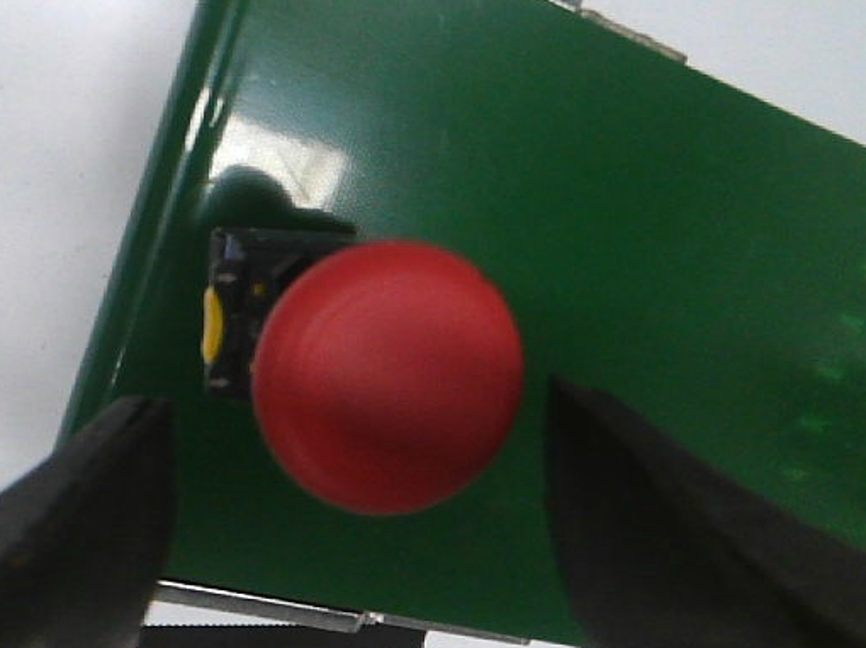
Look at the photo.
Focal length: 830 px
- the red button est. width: 1.6 inches
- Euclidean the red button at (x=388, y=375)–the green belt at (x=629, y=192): 4.3 inches
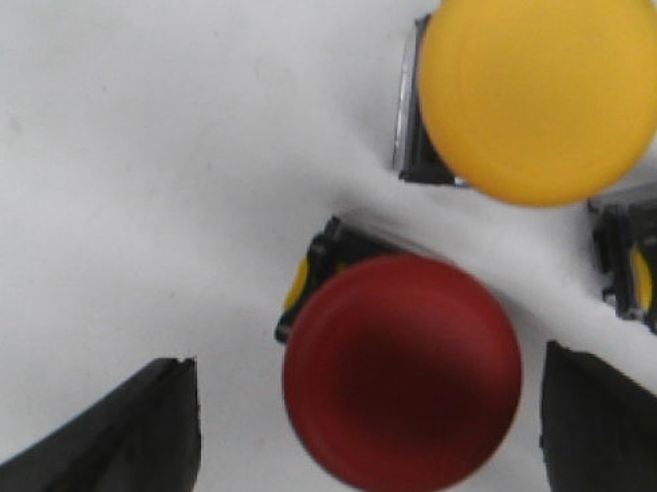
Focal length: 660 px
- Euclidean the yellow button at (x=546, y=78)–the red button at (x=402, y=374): 2.0 inches
